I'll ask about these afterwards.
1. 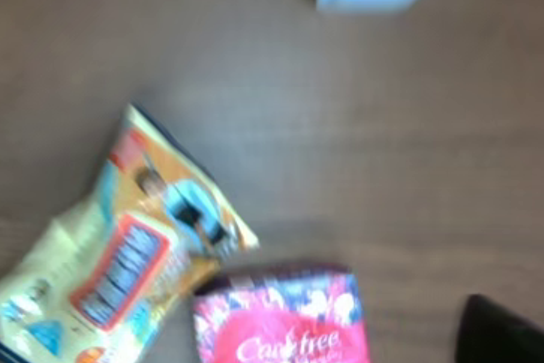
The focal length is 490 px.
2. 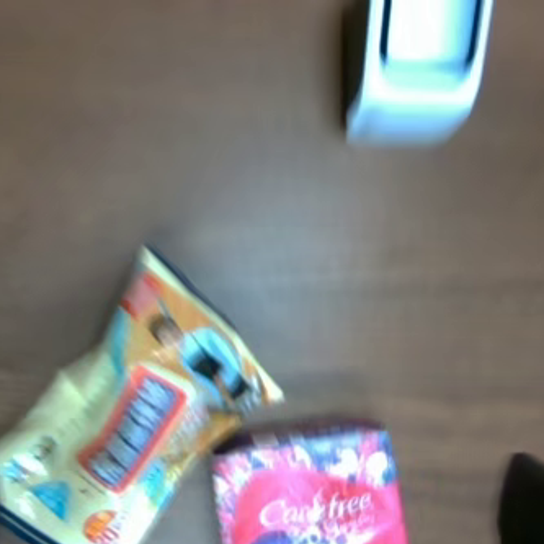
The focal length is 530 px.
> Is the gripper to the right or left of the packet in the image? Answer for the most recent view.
right
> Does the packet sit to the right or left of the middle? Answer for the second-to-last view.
left
